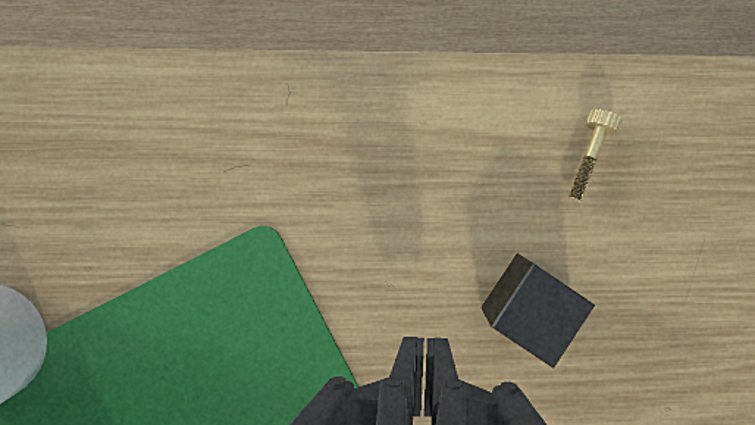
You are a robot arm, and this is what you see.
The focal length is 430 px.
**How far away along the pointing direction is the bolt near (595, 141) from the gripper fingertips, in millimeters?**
Approx. 21 millimeters.

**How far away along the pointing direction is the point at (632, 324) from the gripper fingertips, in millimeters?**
Approx. 31 millimeters.

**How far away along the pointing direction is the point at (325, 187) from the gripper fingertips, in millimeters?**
Approx. 27 millimeters.

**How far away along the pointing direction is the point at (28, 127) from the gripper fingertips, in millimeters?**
Approx. 24 millimeters.

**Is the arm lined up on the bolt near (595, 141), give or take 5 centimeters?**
No.

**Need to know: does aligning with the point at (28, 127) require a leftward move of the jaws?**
Yes.

